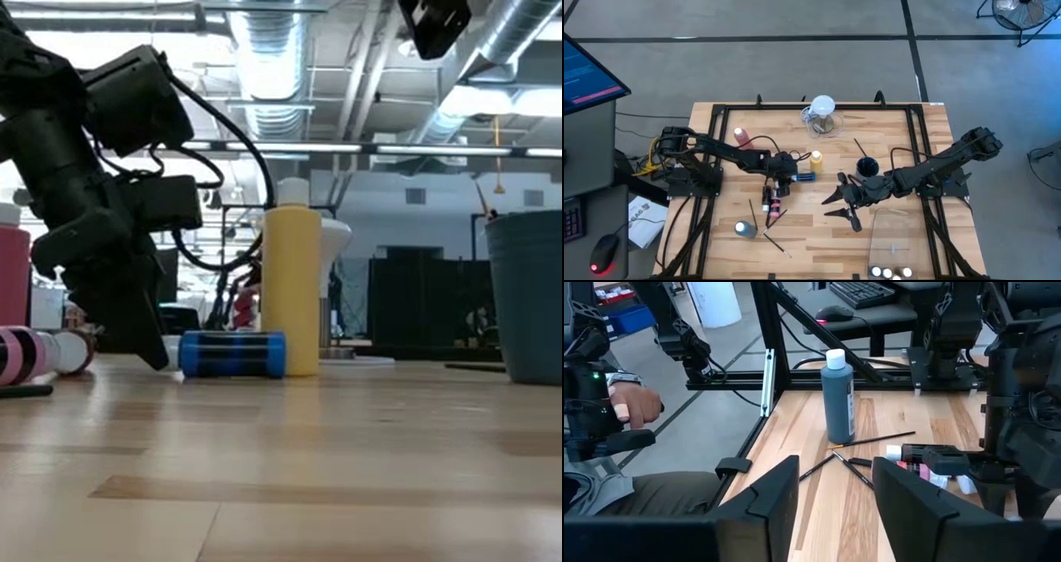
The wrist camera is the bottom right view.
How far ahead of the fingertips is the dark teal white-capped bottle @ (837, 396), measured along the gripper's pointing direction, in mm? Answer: 280mm.
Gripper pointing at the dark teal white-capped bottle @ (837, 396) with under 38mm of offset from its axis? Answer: No.
